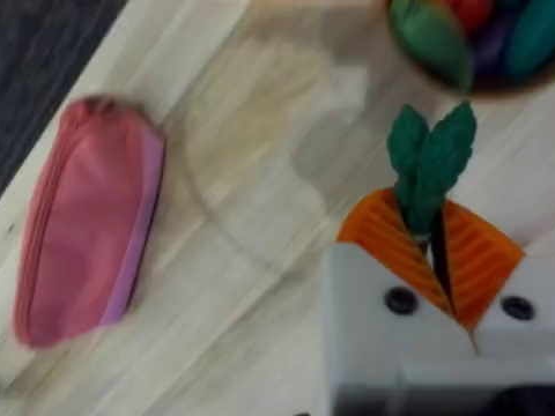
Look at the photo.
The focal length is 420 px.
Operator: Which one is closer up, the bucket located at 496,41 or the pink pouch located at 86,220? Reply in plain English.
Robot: That's the bucket.
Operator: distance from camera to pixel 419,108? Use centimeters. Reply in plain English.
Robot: Roughly 36.6 cm.
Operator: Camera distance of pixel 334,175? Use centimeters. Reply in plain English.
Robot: Pixel 334,175 sits about 39.1 cm away.
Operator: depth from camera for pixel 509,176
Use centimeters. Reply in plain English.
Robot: The camera is 35.7 cm from pixel 509,176.
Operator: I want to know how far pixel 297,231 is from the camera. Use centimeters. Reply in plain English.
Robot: Estimated at 40.5 cm.
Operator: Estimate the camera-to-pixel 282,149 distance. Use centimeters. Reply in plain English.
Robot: Somewhere near 39.9 cm.
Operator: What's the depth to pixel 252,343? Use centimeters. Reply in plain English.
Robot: Estimated at 42.7 cm.
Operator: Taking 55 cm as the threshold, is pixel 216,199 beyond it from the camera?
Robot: No.
